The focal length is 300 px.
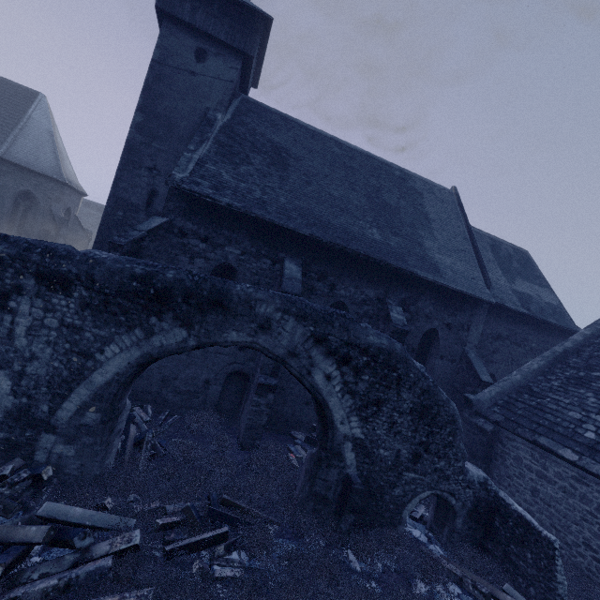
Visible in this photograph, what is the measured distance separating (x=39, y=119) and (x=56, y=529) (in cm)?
2180

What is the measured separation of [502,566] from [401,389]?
4592mm

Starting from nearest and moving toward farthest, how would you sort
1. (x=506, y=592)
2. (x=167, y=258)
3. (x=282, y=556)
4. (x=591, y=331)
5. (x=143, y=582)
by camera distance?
(x=143, y=582) < (x=282, y=556) < (x=506, y=592) < (x=167, y=258) < (x=591, y=331)

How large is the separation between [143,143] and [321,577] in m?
13.9

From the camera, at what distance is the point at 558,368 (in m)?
11.2

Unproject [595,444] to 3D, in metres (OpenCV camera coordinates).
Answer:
(8.06, 3.95, 8.17)

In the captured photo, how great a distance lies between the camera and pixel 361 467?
681cm

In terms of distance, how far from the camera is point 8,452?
5.51 metres

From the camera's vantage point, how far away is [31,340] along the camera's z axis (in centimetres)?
554

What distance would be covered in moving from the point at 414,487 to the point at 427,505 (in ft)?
8.11

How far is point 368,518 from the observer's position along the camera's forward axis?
690cm

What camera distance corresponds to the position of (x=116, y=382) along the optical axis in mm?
5809

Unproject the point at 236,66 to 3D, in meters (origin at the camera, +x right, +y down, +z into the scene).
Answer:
(-2.57, -9.50, 12.18)

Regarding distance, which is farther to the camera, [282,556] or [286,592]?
[282,556]

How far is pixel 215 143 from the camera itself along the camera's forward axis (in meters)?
11.2

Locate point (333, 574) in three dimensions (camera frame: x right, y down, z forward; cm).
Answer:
(61, 501, 548)

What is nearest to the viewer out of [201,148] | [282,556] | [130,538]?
[130,538]

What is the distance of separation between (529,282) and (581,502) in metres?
11.3

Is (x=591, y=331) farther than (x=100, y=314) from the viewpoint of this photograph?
Yes

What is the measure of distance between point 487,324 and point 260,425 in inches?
432

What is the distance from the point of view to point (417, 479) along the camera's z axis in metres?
7.07

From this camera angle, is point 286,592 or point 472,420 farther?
point 472,420

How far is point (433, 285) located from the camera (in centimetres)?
1231
